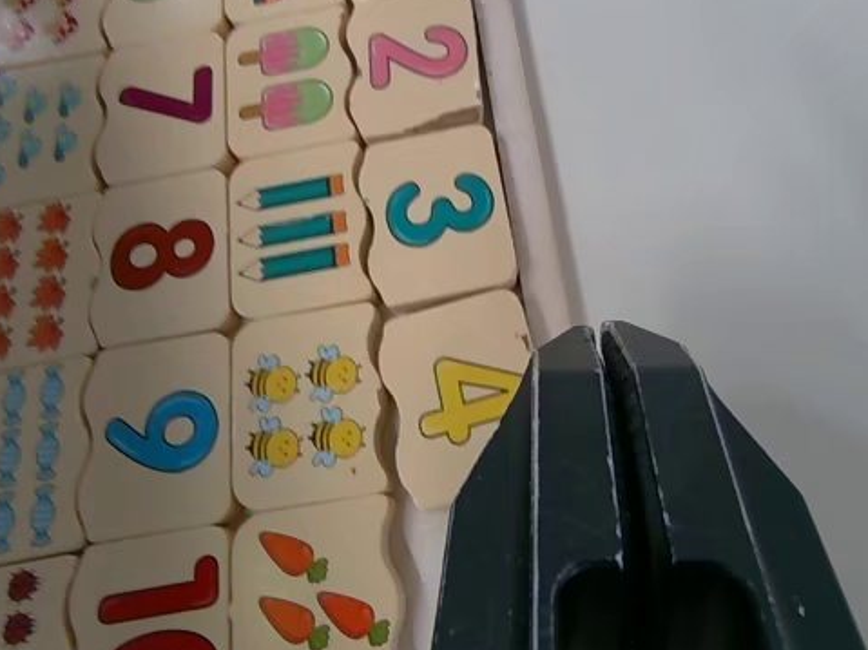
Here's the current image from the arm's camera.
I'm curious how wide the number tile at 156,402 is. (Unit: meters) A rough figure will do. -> 0.03
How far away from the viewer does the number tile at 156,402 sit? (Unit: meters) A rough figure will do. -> 0.13
